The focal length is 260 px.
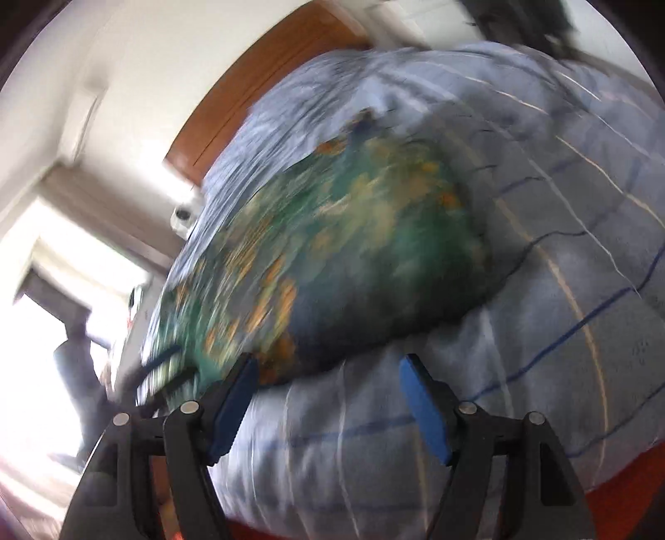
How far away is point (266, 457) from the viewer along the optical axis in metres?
0.160

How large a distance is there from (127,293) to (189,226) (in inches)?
45.95

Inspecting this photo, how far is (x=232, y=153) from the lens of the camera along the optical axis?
4.471 feet

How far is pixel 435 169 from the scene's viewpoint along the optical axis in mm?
163

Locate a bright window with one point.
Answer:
(50, 332)

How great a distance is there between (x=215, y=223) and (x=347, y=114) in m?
0.550

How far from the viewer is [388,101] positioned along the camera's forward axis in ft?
1.050

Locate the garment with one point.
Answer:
[353, 248]

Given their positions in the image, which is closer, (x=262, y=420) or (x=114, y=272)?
(x=262, y=420)

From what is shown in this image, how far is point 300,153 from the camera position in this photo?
0.504 metres

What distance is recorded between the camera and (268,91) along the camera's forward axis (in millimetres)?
1222

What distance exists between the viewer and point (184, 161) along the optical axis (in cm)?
161.1

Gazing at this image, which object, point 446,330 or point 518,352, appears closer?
point 518,352

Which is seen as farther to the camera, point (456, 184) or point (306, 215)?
point (306, 215)

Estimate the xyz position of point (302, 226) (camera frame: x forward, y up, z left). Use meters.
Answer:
(0.216, 0.051, 0.024)

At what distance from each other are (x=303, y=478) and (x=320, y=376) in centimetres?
7.5

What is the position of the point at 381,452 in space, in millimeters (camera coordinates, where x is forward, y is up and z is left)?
(114, -91, -28)

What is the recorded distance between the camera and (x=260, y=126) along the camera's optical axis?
1221 millimetres

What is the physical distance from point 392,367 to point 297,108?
52.85 inches
